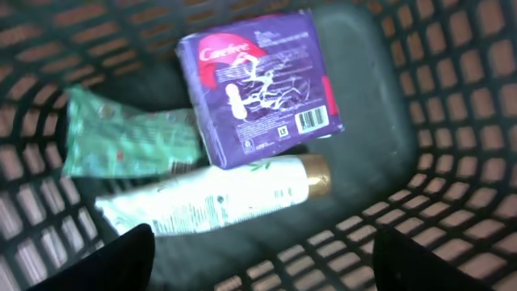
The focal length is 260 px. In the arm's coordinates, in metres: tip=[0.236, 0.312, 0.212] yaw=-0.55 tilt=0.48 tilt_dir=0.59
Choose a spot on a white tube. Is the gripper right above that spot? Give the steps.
White tube: at (210, 197)
Spot straight below the gripper: (223, 178)
Gap right in the picture ≈ -0.011 m
Gap up in the picture ≈ -0.018 m
Picture right, in the arm's axes = (cos(yaw), sin(yaw)) = (cos(-0.55), sin(-0.55)) = (0.853, -0.523)
Picture up, in the arm's axes = (-sin(yaw), cos(yaw)) = (0.523, 0.853)
Move = gap right × picture right + gap up × picture up = -0.011 × (0.853, -0.523) + (-0.018) × (0.523, 0.853) = (-0.019, -0.010) m
New position = tip + move = (0.236, 0.312) + (-0.019, -0.010) = (0.217, 0.302) m
Distance to move = √((-0.019)² + (-0.010)²) = 0.021 m
Lined up (within 0.02 m)? 0.021 ≥ 0.02, so no
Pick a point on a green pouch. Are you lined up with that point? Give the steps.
Green pouch: at (130, 141)
Spot straight below the gripper: (223, 178)
Gap right in the picture ≈ -0.083 m
Gap up in the picture ≈ 0.034 m
Picture right, in the arm's axes = (cos(yaw), sin(yaw)) = (cos(-0.55), sin(-0.55)) = (0.853, -0.523)
Picture up, in the arm's axes = (-sin(yaw), cos(yaw)) = (0.523, 0.853)
Move = gap right × picture right + gap up × picture up = -0.083 × (0.853, -0.523) + 0.034 × (0.523, 0.853) = (-0.053, 0.072) m
New position = tip + move = (0.236, 0.312) + (-0.053, 0.072) = (0.183, 0.384) m
Distance to move = √((-0.053)² + 0.072²) = 0.089 m
Lined up (within 0.02 m)? 0.089 ≥ 0.02, so no
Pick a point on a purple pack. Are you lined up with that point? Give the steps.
Purple pack: at (258, 85)
Spot straight below the gripper: (223, 178)
Gap right in the picture ≈ 0.028 m
Gap up in the picture ≈ 0.083 m
Picture right, in the arm's axes = (cos(yaw), sin(yaw)) = (cos(-0.55), sin(-0.55)) = (0.853, -0.523)
Picture up, in the arm's axes = (-sin(yaw), cos(yaw)) = (0.523, 0.853)
Move = gap right × picture right + gap up × picture up = 0.028 × (0.853, -0.523) + 0.083 × (0.523, 0.853) = (0.067, 0.056) m
New position = tip + move = (0.236, 0.312) + (0.067, 0.056) = (0.303, 0.368) m
Distance to move = √(0.067² + 0.056²) = 0.087 m
Lined up (within 0.02 m)? 0.087 ≥ 0.02, so no
